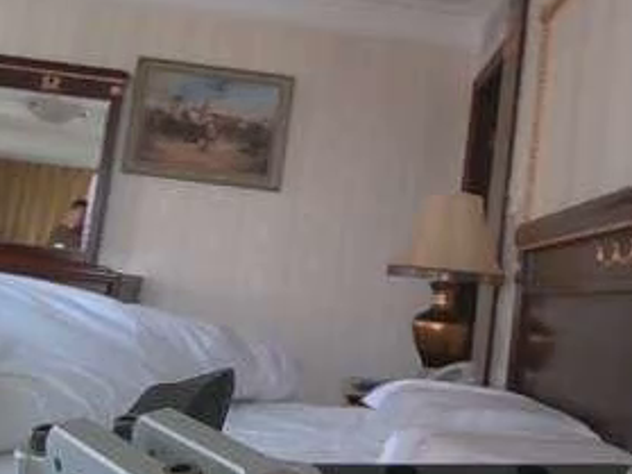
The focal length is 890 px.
[INFO] depth at the surface at [282, 225] (m): 4.5
[INFO] the surface at [78, 3] observed depth (m): 4.6
[INFO] farthest of the surface at [560, 400] and the surface at [374, 48]: surface at [374, 48]
[INFO] viewer distance to the surface at [583, 357] (m): 2.0
[INFO] real distance the surface at [560, 400] to the surface at [467, 314] (m): 1.4
[INFO] proximity winner the surface at [467, 314] vs the surface at [565, 316]: surface at [565, 316]
